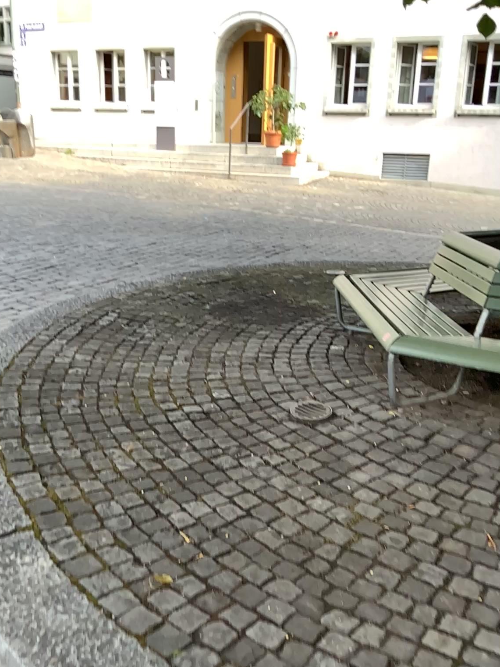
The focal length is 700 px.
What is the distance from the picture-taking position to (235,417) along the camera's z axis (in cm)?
326

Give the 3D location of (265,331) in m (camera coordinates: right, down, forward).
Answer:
(0.10, -0.01, 4.58)

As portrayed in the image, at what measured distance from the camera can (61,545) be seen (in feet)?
7.10

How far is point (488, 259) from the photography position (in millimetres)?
3507

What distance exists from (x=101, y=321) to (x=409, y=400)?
2.13 meters

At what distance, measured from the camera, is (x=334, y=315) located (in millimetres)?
4984

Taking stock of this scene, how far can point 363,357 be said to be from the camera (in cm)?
408

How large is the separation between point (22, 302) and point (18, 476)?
2522 millimetres

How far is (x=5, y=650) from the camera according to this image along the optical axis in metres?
1.74

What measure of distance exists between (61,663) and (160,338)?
276cm

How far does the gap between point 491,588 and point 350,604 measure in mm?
462

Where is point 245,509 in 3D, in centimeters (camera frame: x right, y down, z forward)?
(-2, 63, 248)

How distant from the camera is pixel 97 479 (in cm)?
260

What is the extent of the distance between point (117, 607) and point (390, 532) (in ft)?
3.17

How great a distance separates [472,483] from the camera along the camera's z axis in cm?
269

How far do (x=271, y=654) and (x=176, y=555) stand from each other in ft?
1.67

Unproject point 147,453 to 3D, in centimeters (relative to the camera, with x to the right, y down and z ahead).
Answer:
(-43, 50, 285)

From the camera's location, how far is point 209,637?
1819mm
